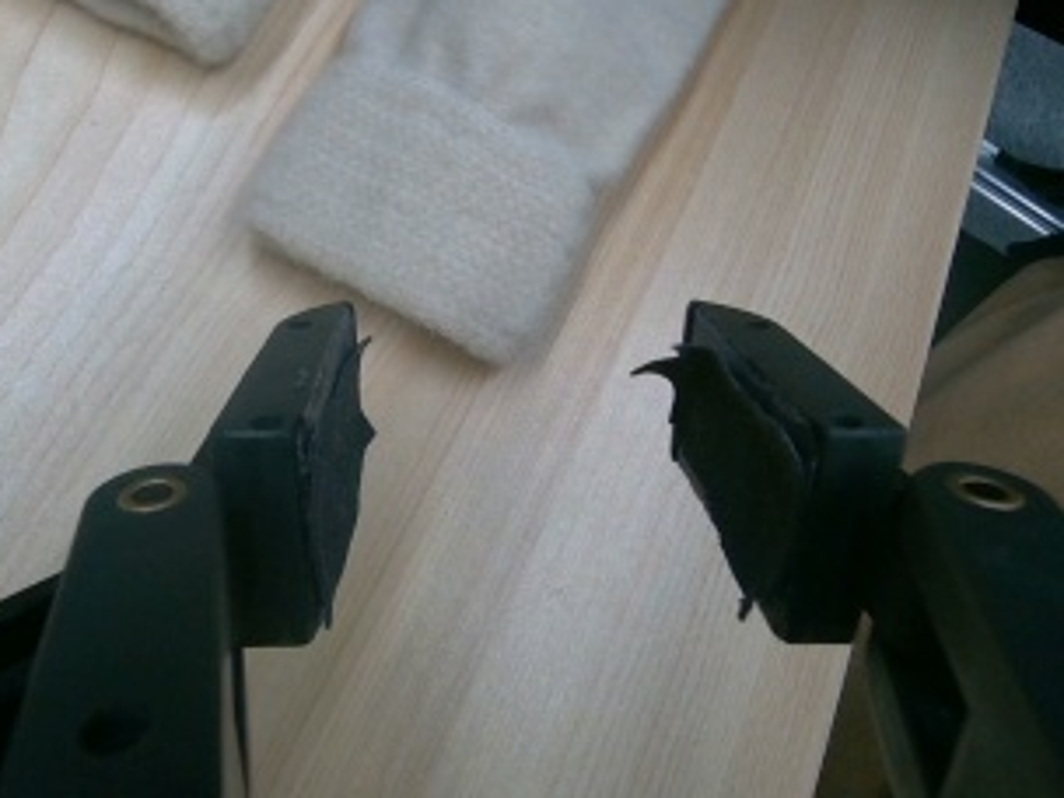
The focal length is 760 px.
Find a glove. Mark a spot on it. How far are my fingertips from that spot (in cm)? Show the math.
Where the fingertips would meet: pixel (537, 391), depth ≈ 11.2 cm
Glove: pixel (477, 117), depth ≈ 17.9 cm
Ahead = object depth − fingertip depth = 17.9 − 11.2 = 6.7 cm
Right of the fingertips ≈ -0.8 cm
Down from the fingertips ≈ -6.4 cm
Distance = √(ahead² + right² + down²) = √(6.7² + (-0.8)² + (-6.4)²) = 9.3 cm
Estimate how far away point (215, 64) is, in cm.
19.3
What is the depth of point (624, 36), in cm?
19.9
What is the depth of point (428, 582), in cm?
16.7
